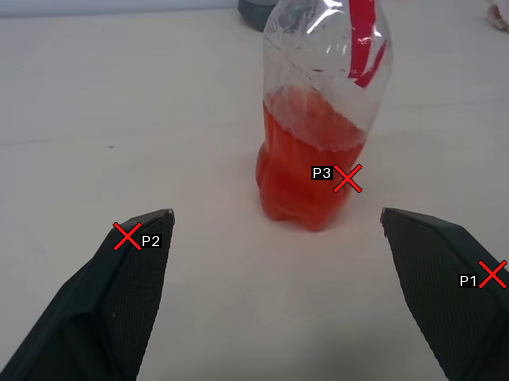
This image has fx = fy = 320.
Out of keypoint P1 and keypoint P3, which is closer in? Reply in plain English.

It looks like keypoint P1 is nearer.

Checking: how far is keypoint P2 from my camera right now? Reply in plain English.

It's roughly 0.073 m from the lens.

